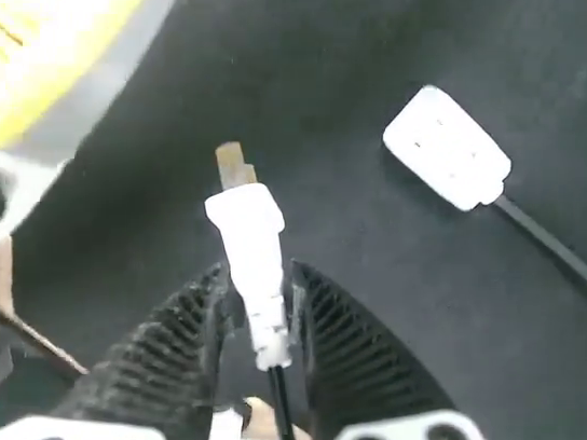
| the white outlet socket near 447,148 camera distance | 19.9 cm |
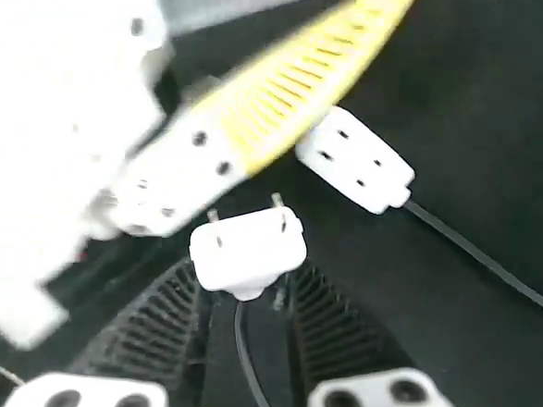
| the white plug near 249,246 camera distance | 10.8 cm |
